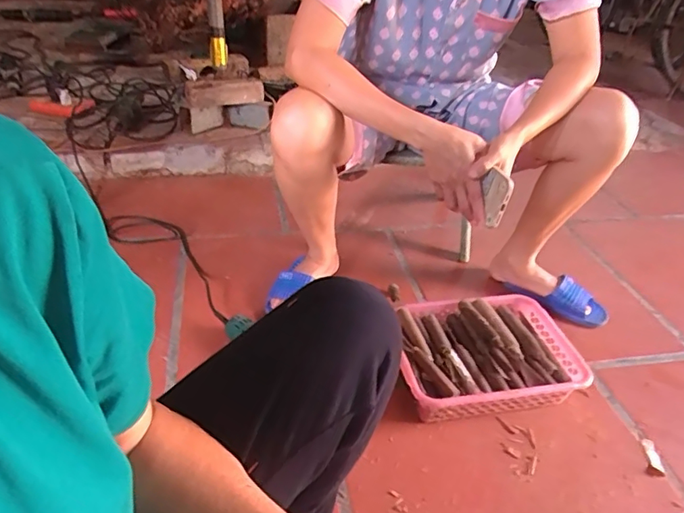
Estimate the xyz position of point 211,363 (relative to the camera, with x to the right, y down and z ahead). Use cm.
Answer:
(-11.1, 9.1, 43.4)

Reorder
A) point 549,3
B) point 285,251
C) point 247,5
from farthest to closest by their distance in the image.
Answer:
point 247,5 → point 285,251 → point 549,3

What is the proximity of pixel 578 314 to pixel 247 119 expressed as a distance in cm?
106.2

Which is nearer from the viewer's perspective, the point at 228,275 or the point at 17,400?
the point at 17,400

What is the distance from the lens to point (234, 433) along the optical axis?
1.334 ft

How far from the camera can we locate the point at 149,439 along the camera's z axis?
14.90 inches

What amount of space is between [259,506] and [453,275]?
3.080 ft

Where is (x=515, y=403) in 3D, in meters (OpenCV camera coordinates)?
(0.295, 0.251, 0.865)

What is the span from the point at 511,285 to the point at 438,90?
1.530ft

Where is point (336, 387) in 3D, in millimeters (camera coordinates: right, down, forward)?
(-5, 104, 404)

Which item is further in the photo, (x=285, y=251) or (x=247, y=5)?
(x=247, y=5)

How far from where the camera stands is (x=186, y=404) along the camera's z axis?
0.418 metres

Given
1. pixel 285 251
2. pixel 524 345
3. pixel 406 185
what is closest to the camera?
pixel 524 345

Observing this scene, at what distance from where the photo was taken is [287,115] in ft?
2.441

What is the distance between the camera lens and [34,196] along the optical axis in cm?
22.6

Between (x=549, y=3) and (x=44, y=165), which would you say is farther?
(x=549, y=3)

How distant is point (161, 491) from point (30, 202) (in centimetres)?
23.6

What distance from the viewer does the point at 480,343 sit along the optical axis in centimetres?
89.9

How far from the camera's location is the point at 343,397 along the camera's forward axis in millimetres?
401

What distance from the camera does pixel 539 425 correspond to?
2.786ft

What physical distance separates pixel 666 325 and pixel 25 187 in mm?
1230

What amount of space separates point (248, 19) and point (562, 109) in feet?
5.417

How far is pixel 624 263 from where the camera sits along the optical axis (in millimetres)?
1302
